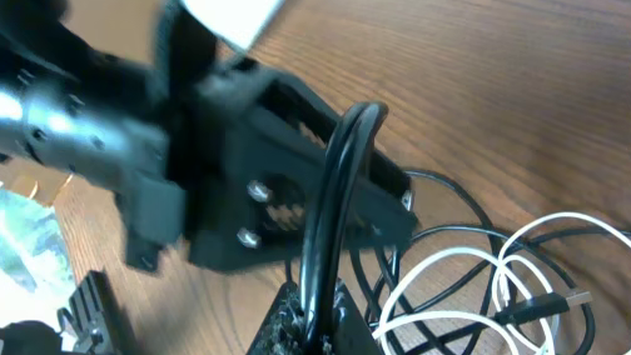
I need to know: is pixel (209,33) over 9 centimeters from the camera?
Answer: yes
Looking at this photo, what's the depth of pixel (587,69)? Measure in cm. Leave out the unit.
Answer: 34.6
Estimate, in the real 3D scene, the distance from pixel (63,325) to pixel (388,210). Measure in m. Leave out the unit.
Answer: 0.635
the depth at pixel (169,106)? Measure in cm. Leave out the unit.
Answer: 13.9
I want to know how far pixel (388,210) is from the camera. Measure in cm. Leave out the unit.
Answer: 15.7
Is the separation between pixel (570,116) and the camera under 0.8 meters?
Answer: yes
